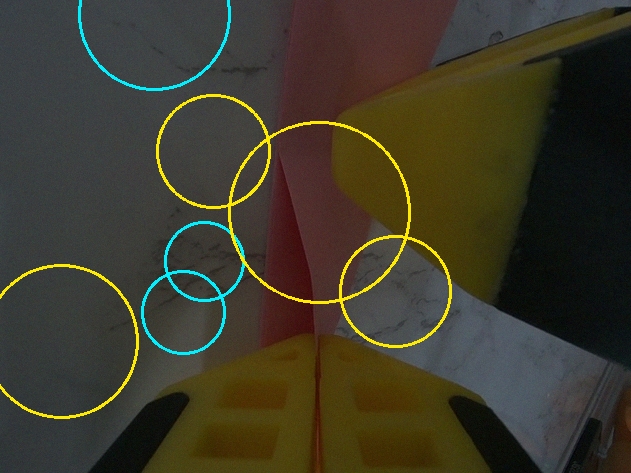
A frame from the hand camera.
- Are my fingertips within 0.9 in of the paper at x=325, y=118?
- No.
